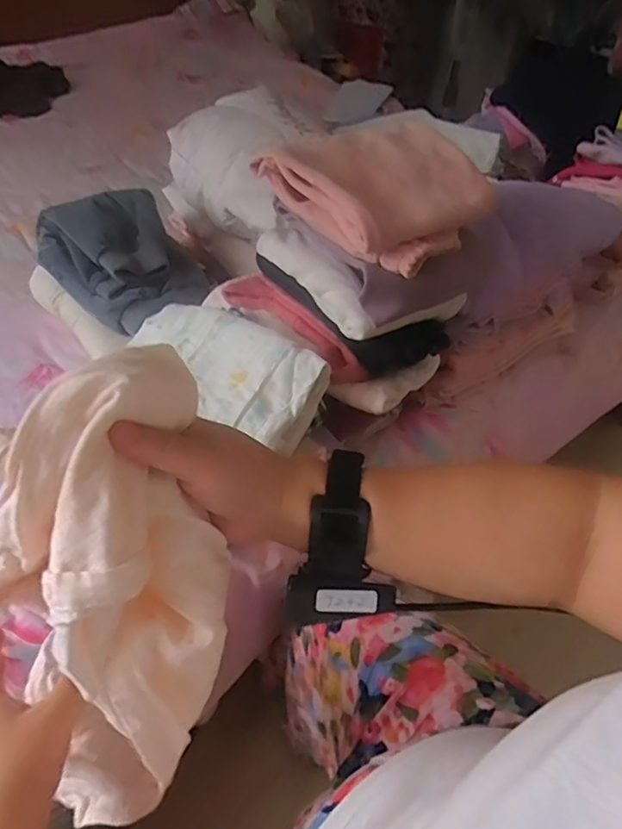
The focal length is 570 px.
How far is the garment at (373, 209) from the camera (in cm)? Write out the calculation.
Endpoints: (271, 150), (415, 275)
Actual size ≈ 20.6 cm
Apparent size = √((415 − 271)² + (275 − 150)²) = 191 px
Depth = focal length × actual size ÷ apparent size = 570 × 20.6 ÷ 191 = 61.5 cm
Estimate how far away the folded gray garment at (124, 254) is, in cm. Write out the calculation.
Endpoints: (48, 207), (134, 335)
Actual size ≈ 23.4 cm
Apparent size = √((134 − 48)² + (335 − 207)²) = 154 px
Depth = focal length × actual size ÷ apparent size = 570 × 23.4 ÷ 154 = 86.6 cm
